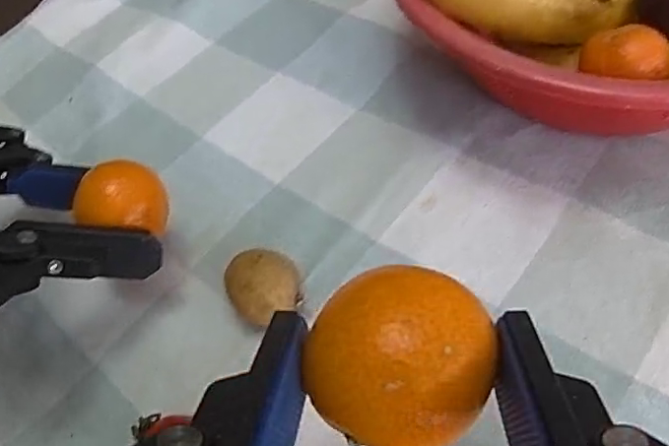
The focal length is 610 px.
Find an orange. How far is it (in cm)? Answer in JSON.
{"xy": [402, 359], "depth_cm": 10.2}
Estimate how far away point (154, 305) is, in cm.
21.8
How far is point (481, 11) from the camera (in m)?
0.22
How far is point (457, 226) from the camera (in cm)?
22.8
